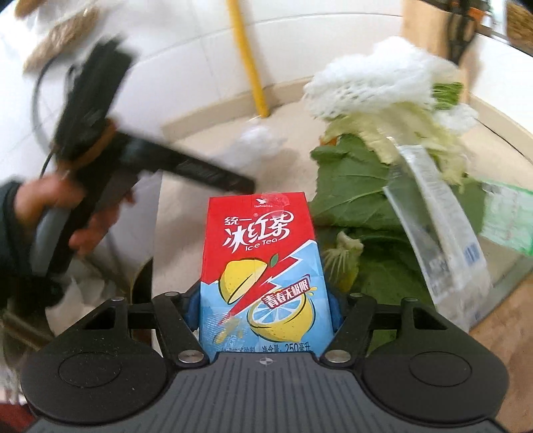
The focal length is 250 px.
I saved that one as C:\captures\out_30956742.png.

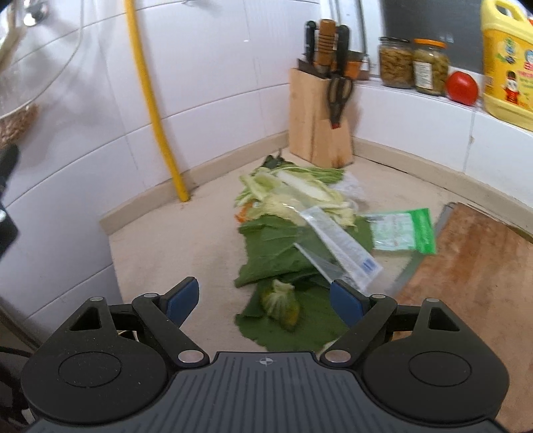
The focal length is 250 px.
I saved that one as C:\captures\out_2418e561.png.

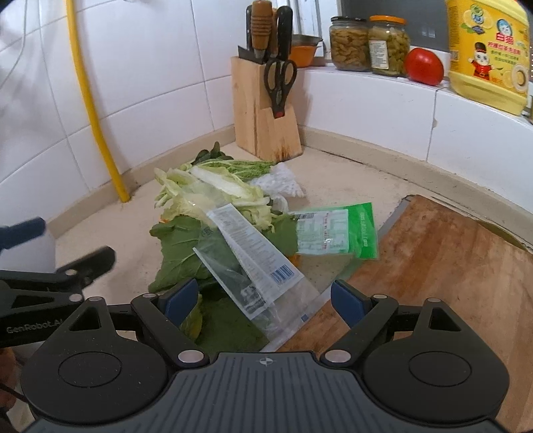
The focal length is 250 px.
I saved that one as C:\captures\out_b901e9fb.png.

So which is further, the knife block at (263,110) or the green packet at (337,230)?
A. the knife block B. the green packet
A
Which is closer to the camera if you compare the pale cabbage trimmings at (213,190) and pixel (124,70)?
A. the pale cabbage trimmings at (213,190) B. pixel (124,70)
A
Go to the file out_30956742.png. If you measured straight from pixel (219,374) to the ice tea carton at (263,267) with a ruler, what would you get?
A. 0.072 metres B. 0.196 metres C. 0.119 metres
A
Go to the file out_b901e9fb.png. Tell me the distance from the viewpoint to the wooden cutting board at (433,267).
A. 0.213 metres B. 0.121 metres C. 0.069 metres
A
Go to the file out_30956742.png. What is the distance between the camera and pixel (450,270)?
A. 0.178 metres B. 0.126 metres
B
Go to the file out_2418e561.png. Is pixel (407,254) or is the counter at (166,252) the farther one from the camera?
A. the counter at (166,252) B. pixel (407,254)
A
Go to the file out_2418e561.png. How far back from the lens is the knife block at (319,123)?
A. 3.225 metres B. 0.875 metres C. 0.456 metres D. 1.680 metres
C
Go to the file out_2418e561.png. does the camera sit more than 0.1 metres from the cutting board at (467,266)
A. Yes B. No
A
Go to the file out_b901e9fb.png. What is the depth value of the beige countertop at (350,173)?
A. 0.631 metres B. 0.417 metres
B
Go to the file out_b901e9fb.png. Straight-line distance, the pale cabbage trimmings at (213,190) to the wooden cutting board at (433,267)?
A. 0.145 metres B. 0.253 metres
B
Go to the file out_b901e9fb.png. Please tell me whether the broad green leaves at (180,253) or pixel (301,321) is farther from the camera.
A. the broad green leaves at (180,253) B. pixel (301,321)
A
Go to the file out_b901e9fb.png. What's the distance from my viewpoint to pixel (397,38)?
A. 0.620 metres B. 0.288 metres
B
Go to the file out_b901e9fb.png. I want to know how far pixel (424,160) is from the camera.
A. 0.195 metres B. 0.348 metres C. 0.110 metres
B
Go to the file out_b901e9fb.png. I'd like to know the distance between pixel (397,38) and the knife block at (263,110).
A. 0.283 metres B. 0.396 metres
A
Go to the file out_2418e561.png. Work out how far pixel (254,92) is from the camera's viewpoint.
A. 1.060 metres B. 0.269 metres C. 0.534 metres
C
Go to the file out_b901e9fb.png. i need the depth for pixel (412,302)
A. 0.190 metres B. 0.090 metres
A
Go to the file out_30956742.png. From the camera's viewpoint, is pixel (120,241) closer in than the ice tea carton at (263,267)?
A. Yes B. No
B
